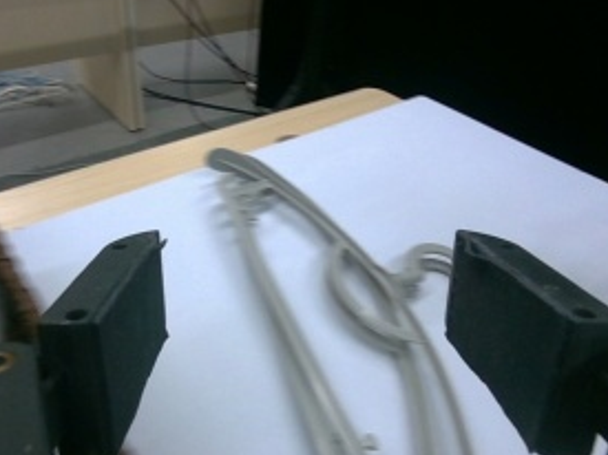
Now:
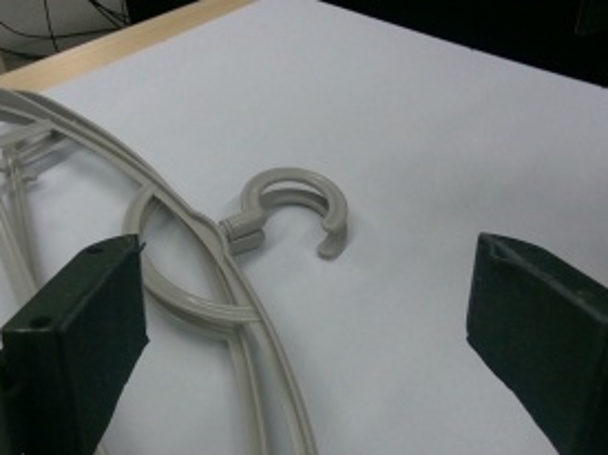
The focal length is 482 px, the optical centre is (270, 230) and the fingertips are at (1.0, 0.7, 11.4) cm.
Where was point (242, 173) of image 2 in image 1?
[401, 241]
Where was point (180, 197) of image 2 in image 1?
[365, 252]
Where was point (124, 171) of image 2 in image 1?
[319, 224]
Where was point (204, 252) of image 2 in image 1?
[378, 290]
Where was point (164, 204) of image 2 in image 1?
[352, 254]
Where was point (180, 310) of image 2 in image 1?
[364, 326]
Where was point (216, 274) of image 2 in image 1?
[387, 305]
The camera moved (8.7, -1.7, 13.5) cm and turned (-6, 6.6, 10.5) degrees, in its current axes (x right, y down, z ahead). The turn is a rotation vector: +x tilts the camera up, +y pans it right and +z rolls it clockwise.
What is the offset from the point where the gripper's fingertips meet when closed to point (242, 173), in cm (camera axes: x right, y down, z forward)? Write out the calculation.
Same point in image 1: (401, 241)
Lens distortion: small
Corrected for the turn = (401, 241) rotated by (6, -6.6, -10.5) degrees = (339, 172)
Parallax in x = 339 - 242 = 97 px
Pixels from centre = 339 - 270 = 69 px
Depth = (focal length · move right - pixels from centre · move ahead) / parallax = (482 · 8.7 - 69 · 13.5) / 97 = (4193.4 - 931.5) / 97 = 3261.9 / 97 = 33.6 cm
Right of the camera = (x - centre x) · depth / focal length = (242 - 270) · 33.6 / 482 = -2.0 cm
Down from the camera = (y - centre y) · depth / focal length = (173 - 230) · 33.6 / 482 = -4.0 cm
From the fingertips = (right, down, depth) - fingertips = (-2.0, -4.0, 33.6) - (1.0, 0.7, 11.4) = (-3.0, -4.7, 22.2) cm
Is that point where the fingertips would close? no
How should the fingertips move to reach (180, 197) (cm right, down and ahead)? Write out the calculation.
Same point in image 1: (365, 252)
Lens distortion: small
Corrected for the turn = (365, 252) rotated by (6, -6.6, -10.5) degrees = (307, 189)
Parallax in x = 307 - 180 = 127 px
Pixels from centre = 307 - 270 = 37 px
Depth = (focal length · move right - pixels from centre · move ahead) / parallax = (482 · 8.7 - 37 · 13.5) / 127 = (4193.4 - 499.5) / 127 = 3693.9 / 127 = 29.1 cm
Right of the camera = (x - centre x) · depth / focal length = (180 - 270) · 29.1 / 482 = -5.4 cm
Down from the camera = (y - centre y) · depth / focal length = (197 - 230) · 29.1 / 482 = -2.0 cm
From the fingertips = (right, down, depth) - fingertips = (-5.4, -2.0, 29.1) - (1.0, 0.7, 11.4) = (-6.4, -2.7, 17.7) cm
Is that point where the fingertips would close? no
